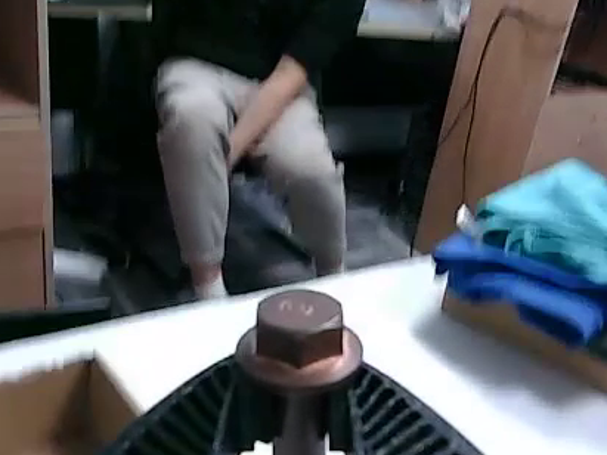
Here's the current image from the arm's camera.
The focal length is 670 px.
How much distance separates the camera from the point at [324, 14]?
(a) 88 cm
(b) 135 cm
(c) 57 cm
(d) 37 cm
b
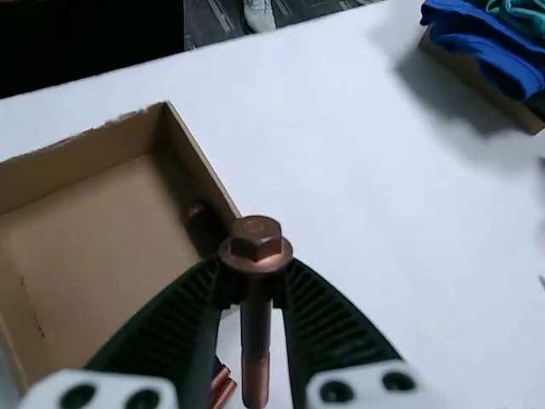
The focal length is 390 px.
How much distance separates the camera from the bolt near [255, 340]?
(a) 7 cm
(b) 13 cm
b
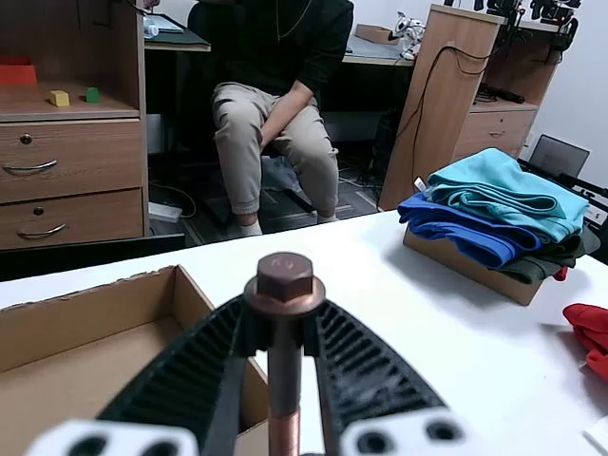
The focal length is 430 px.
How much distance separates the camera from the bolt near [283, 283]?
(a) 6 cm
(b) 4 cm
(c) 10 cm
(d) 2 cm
c
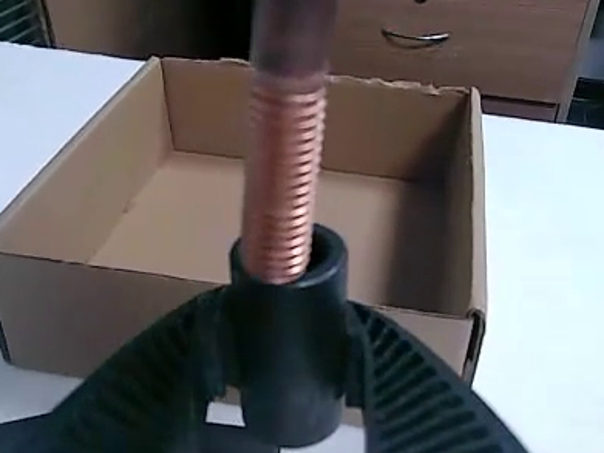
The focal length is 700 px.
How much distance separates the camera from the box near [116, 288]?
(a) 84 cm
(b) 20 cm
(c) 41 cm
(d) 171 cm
b
